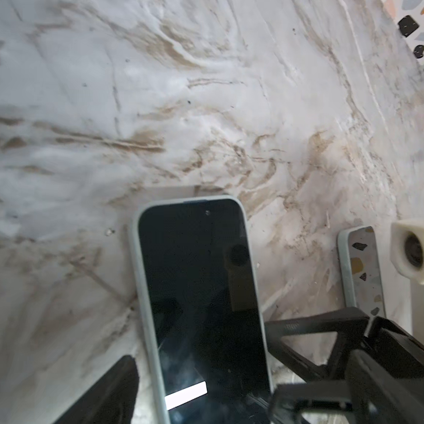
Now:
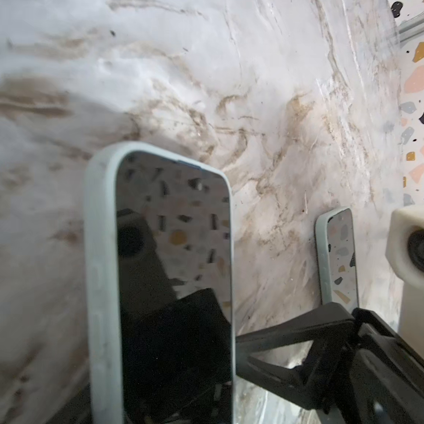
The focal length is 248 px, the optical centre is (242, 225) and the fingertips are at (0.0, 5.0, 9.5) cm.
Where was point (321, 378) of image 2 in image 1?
[339, 362]
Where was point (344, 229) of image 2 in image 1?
[367, 245]
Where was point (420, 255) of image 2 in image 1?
[413, 254]
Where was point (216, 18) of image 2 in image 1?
[253, 83]
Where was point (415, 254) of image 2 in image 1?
[410, 254]
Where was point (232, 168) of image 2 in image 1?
[264, 187]
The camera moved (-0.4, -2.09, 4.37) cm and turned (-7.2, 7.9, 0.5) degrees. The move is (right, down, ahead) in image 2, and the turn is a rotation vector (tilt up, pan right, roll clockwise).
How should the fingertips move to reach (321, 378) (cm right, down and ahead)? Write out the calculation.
Same point in image 1: (339, 362)
Lens distortion: small
Corrected for the turn = (339, 362) rotated by (7.2, -7.9, -0.5) degrees = (298, 319)
Parallax in y = 319 - 378 = -59 px
Pixels from centre = 319 - 225 = 94 px
Depth = (focal length * move down - pixels from centre * move ahead) / parallax = (248 * (-2.09) - 94 * 4.37) / (-59) = (-518.32 - 410.78) / (-59) = -929.1 / (-59) = 15.7 cm
Right of the camera ≈ 5.0 cm
Down from the camera ≈ 9.1 cm
From the fingertips = (right, down, depth) - fingertips = (5.0, 9.1, 15.7) - (0.0, 5.0, 9.5) = (5.0, 4.1, 6.2) cm
If I closed now, would that point be between the fingertips? no
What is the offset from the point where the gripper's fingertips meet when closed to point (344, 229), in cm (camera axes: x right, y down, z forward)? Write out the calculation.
Same point in image 1: (367, 245)
Lens distortion: small
Corrected for the turn = (367, 245) rotated by (7.2, -7.9, -0.5) degrees = (326, 213)
Parallax in x = 326 - 344 = -18 px
Pixels from centre = 326 - 242 = 84 px
Depth = (focal length * move right - pixels from centre * move ahead) / parallax = (248 * (-0.4) - 84 * 4.37) / (-18) = (-99.2 - 367.08) / (-18) = -466.28 / (-18) = 25.9 cm
Right of the camera = (x - centre x) * depth / focal length = (344 - 242) * 25.9 / 248 = 10.7 cm
Down from the camera = (y - centre y) * depth / focal length = (229 - 225) * 25.9 / 248 = 0.4 cm
From the fingertips = (right, down, depth) - fingertips = (10.7, 0.4, 25.9) - (0.0, 5.0, 9.5) = (10.7, -4.6, 16.4) cm
If I closed now, would that point be between the fingertips? no
